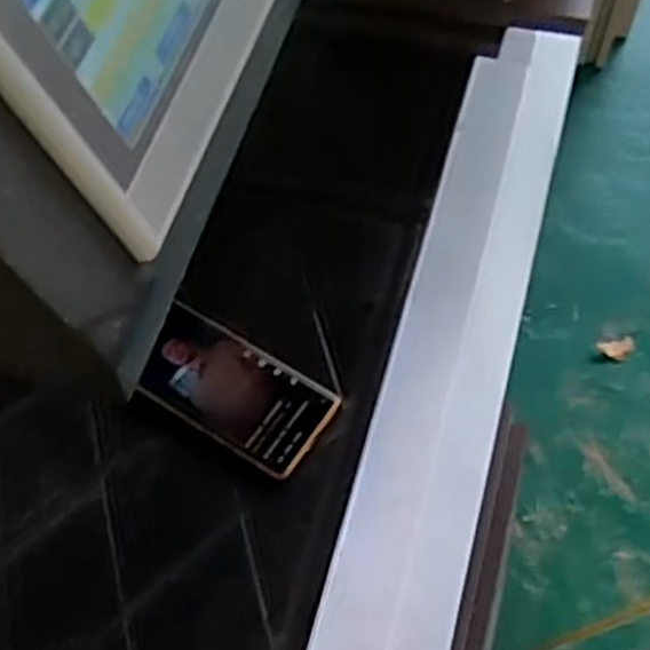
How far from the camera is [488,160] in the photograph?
0.870 m

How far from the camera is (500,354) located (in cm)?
88.8

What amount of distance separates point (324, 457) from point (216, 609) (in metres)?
0.130

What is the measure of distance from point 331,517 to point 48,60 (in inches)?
16.05

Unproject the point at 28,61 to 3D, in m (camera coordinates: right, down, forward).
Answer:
(-0.088, -0.078, 0.262)

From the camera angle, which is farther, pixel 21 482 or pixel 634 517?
pixel 634 517

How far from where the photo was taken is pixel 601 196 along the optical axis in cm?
190.1

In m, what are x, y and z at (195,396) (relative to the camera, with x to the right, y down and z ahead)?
(-0.095, 0.052, 0.635)

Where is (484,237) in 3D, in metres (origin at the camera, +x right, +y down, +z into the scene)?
(0.152, -0.083, 0.887)

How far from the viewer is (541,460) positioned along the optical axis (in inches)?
61.00

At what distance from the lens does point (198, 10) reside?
342 mm

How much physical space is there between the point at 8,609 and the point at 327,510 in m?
0.224

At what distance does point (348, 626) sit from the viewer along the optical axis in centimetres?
60.7

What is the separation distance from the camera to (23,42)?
0.260 meters

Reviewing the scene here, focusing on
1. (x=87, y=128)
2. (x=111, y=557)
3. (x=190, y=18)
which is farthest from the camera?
(x=111, y=557)

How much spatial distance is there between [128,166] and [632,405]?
4.820 feet

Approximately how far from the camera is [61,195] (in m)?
0.284

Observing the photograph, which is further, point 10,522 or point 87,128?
point 10,522

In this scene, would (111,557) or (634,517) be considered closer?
(111,557)

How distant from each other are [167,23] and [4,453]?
0.382 m

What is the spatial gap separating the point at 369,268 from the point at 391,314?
0.174ft

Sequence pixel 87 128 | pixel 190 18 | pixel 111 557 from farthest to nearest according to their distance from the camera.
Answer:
1. pixel 111 557
2. pixel 190 18
3. pixel 87 128

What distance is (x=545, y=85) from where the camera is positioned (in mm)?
881
